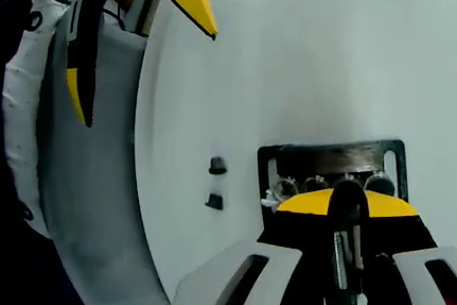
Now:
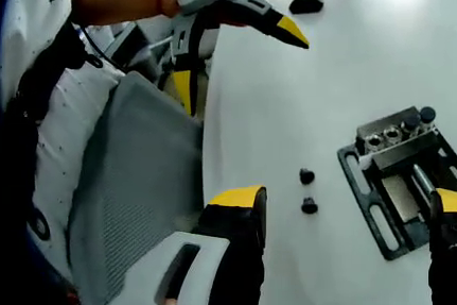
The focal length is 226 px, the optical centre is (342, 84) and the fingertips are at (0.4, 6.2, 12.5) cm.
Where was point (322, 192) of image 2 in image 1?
[232, 191]
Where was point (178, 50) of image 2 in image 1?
[70, 34]
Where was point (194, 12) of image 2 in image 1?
out of view
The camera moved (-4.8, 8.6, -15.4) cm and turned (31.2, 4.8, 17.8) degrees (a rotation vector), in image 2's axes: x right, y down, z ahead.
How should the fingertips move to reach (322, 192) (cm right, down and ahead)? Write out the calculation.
In image 1: (232, 191)
Lens distortion: too large to triangulate
Depth ≈ 24.5 cm
Right of the camera ≈ -2.4 cm
Down from the camera ≈ 12.8 cm
Offset = (right, down, depth) - fingertips = (-2.4, 12.8, 24.5) - (0.4, 6.2, 12.5) = (-2.8, 6.6, 12.0) cm
Between the fingers? no
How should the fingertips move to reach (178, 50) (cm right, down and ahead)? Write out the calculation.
In image 1: (70, 34)
Lens distortion: too large to triangulate
Depth ≈ 20.3 cm
Right of the camera ≈ -18.5 cm
Down from the camera ≈ -3.9 cm
Offset = (right, down, depth) - fingertips = (-18.5, -3.9, 20.3) - (0.4, 6.2, 12.5) = (-18.9, -10.1, 7.8) cm
Between the fingers? no
